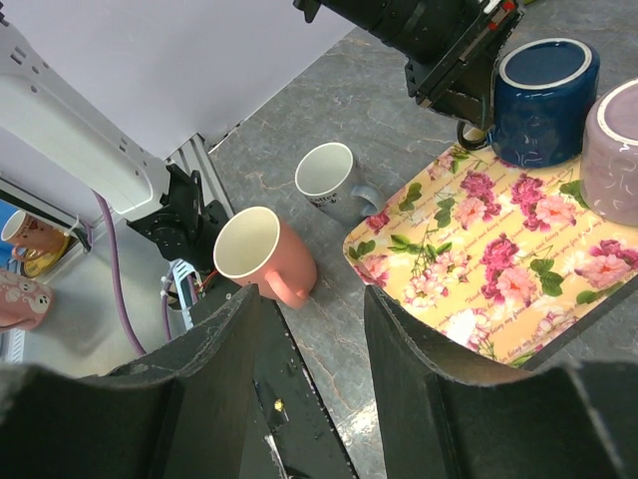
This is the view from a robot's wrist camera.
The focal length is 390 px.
(1) In this gripper-camera view, which is closer to the fingertips: the blue mug @ [545, 87] or the orange mug @ [277, 264]?
Solution: orange mug
(2) Picture-wise, is the orange mug @ [277, 264] up or down from the glossy lavender ceramic mug @ [610, 152]?
Solution: down
(3) From the camera's perspective, does the hand sit right or left of the glossy lavender ceramic mug @ [610, 152]?
Solution: left
